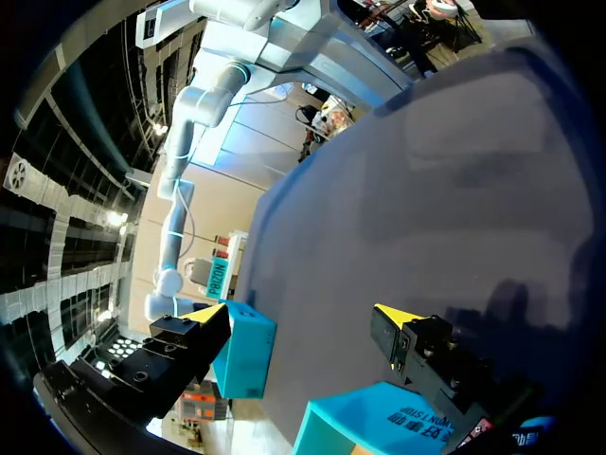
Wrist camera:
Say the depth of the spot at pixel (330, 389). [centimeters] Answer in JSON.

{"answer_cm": 31.2}

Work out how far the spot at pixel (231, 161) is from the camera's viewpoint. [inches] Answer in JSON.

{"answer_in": 89.5}

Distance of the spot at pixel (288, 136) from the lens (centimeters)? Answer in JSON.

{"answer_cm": 273.2}

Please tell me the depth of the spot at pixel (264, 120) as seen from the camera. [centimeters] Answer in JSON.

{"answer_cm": 254.2}

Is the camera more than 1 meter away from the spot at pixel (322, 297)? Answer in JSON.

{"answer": false}

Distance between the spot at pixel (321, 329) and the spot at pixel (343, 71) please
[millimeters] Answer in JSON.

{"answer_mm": 868}

